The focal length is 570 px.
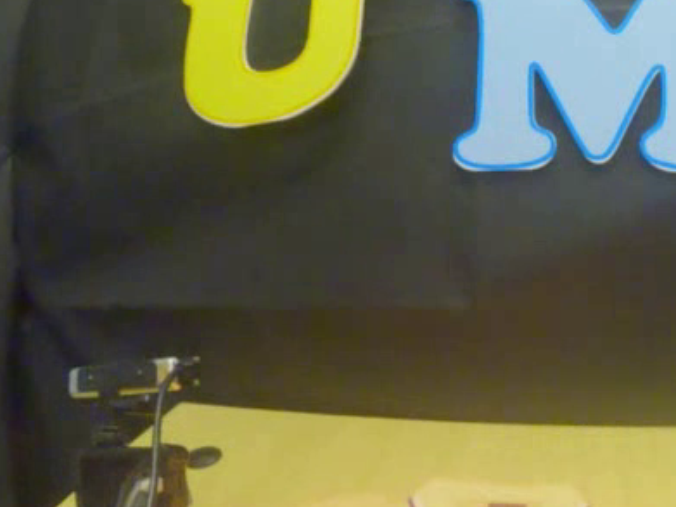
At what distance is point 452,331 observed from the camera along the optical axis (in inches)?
24.95

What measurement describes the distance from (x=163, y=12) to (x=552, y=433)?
0.839 metres

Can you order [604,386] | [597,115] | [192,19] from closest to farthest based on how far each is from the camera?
[597,115] < [604,386] < [192,19]

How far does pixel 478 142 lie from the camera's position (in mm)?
580

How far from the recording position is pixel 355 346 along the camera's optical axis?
68.3cm

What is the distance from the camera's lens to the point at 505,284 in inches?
23.46

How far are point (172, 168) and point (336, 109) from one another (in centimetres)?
24.4

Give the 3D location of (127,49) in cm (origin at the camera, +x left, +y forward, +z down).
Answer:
(33.7, 72.6, -34.7)

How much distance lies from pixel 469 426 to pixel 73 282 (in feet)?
2.239

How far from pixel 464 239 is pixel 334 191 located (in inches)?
6.57

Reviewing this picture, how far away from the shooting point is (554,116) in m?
0.542

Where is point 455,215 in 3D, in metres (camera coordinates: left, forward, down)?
(-0.127, 0.604, -0.048)

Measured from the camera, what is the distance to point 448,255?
615mm

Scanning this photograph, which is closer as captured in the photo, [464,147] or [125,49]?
[464,147]

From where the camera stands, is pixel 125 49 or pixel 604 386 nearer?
pixel 604 386

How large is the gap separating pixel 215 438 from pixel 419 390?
28.5cm

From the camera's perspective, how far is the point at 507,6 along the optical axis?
543mm

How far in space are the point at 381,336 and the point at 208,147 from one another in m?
0.357

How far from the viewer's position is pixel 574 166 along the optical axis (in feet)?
1.774

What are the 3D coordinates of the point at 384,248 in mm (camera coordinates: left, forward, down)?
(-54, 643, -7)

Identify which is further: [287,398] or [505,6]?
[287,398]

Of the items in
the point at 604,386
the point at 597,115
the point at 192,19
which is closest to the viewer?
the point at 597,115

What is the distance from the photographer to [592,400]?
0.591 m
